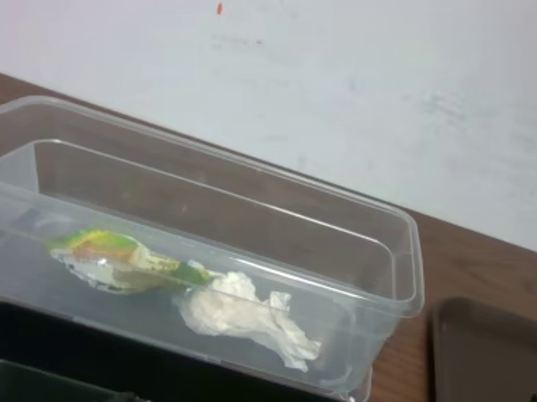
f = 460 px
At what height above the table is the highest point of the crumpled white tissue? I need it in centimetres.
7.1

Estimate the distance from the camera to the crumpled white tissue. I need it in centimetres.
30.5

